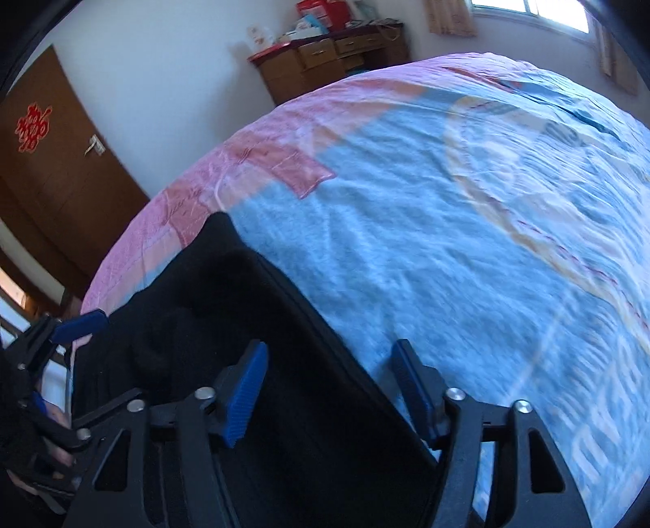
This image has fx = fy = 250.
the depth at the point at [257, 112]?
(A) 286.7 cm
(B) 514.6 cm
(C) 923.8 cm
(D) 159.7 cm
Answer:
(D) 159.7 cm
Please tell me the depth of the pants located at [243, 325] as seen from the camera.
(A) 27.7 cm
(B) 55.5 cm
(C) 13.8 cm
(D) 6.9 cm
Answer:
(C) 13.8 cm
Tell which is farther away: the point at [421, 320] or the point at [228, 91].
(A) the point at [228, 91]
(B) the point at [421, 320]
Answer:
(A) the point at [228, 91]
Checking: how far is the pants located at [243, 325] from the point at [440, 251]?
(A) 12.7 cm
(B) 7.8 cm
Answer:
(A) 12.7 cm
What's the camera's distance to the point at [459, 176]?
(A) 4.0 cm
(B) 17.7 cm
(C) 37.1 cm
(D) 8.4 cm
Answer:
(B) 17.7 cm
